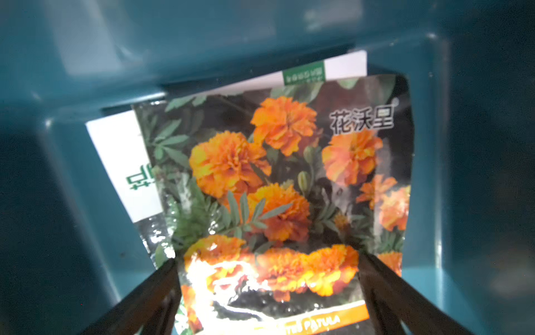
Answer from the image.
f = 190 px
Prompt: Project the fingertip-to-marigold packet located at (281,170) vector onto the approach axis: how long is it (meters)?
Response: 0.011 m

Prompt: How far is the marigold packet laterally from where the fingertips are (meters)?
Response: right: 0.005 m

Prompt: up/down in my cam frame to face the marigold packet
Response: up

